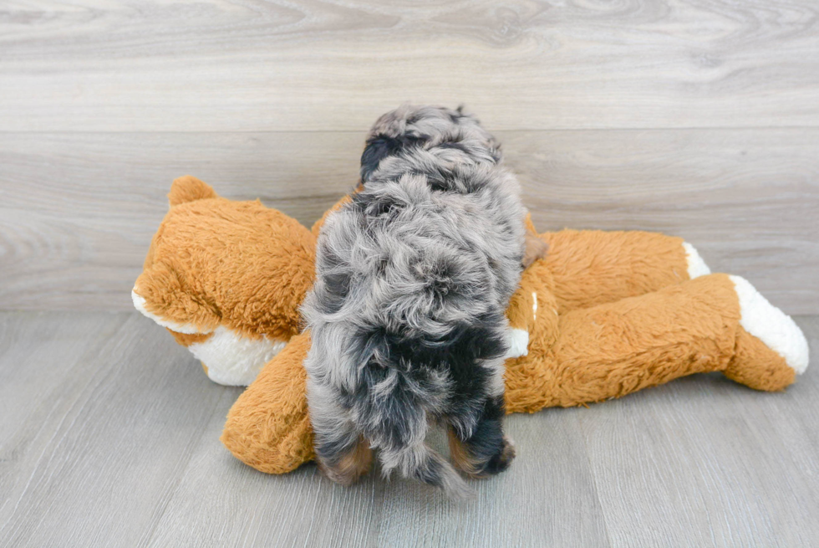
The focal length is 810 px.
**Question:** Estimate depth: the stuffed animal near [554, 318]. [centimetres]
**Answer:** It's 71.7 centimetres away.

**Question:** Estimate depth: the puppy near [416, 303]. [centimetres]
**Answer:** It's 57.2 centimetres away.

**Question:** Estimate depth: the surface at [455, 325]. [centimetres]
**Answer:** It's 57.8 centimetres away.

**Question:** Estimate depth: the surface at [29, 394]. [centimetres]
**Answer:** It's 77.3 centimetres away.

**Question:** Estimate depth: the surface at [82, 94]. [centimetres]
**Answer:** It's 79.8 centimetres away.

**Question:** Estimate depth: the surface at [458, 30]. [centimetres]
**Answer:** It's 75.7 centimetres away.

